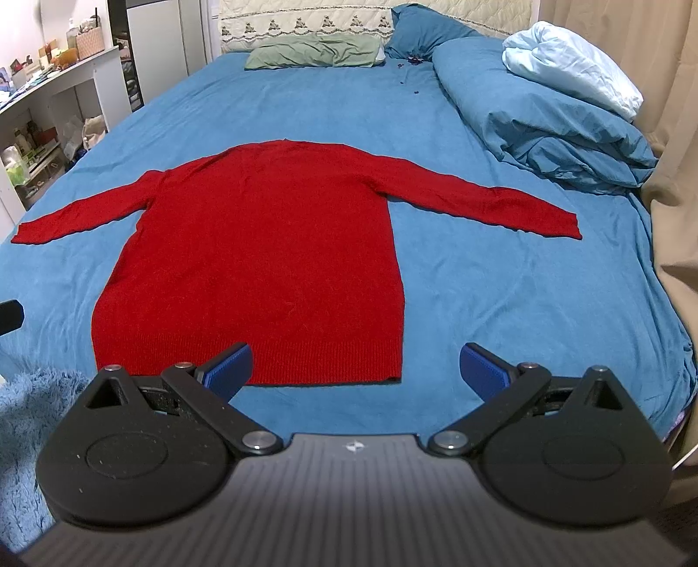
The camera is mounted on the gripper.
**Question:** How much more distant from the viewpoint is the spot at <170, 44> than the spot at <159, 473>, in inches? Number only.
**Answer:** 50.2

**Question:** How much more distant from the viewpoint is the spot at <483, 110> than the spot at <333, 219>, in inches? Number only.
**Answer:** 6.7

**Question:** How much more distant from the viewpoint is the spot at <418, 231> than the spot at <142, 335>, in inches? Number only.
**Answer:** 7.3

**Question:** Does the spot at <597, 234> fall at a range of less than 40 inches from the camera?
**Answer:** Yes

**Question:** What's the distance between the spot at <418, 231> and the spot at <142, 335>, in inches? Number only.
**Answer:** 18.5

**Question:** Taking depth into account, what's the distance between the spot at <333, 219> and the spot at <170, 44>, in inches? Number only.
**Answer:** 71.0

